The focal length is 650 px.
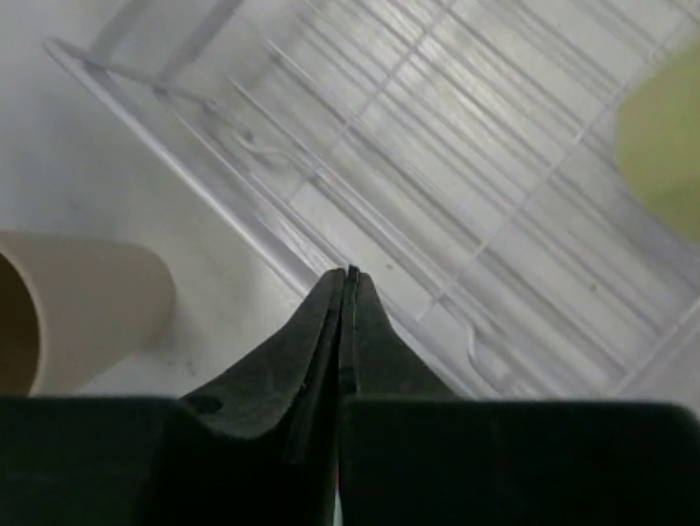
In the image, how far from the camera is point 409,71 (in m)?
0.335

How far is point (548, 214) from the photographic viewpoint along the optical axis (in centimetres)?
32.6

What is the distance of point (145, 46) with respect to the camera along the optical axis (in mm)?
365

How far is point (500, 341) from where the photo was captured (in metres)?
0.337

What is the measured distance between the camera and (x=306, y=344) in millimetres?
101

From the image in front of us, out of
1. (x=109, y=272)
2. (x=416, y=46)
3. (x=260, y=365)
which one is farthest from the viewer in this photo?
(x=416, y=46)

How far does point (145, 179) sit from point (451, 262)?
18.0 centimetres

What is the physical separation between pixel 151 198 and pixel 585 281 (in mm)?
242

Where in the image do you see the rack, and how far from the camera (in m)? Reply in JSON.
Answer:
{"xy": [373, 145], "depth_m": 0.342}

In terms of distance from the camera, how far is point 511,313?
33.4 cm

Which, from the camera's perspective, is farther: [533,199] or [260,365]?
[533,199]

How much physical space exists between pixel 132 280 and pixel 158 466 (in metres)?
0.310

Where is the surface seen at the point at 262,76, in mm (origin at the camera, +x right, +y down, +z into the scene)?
(-49, -104, 352)

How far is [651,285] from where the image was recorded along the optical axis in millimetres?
318

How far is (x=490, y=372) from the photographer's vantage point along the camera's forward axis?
1.112 feet

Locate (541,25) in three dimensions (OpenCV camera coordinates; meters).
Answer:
(0.098, -0.122, 0.319)

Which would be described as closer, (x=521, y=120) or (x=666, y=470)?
(x=666, y=470)

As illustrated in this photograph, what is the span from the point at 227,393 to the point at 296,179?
0.279 m
